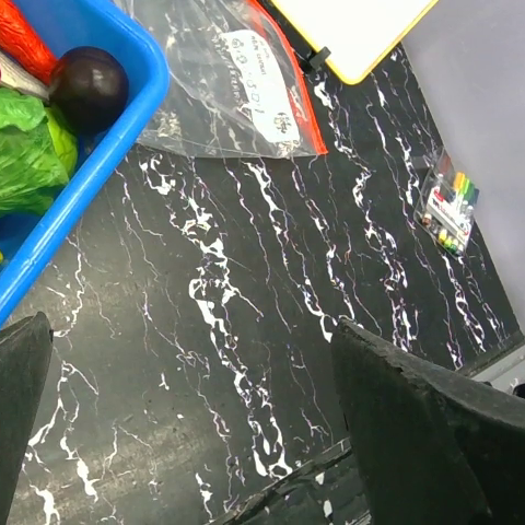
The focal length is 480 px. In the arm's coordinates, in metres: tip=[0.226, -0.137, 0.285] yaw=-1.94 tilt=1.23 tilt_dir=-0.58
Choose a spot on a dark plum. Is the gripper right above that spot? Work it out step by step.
Dark plum: at (89, 88)
Going straight down, the gripper lands at: (24, 378)
Gap right in the image ≈ 0.005 m
Gap up in the image ≈ 0.203 m
Image right, in the arm's axes = (cos(yaw), sin(yaw)) = (cos(-1.94), sin(-1.94)) = (-0.361, -0.933)
Image up, in the arm's axes = (-sin(yaw), cos(yaw)) = (0.933, -0.361)
Move = gap right · image right + gap up · image up = 0.005 · (-0.361, -0.933) + 0.203 · (0.933, -0.361) = (0.188, -0.078) m
Goal = tip + move = (0.226, -0.137) + (0.188, -0.078) = (0.414, -0.215) m
Distance to move = √(0.188² + (-0.078)²) = 0.204 m
Lined up (within 0.02 m)? 0.204 ≥ 0.02, so no
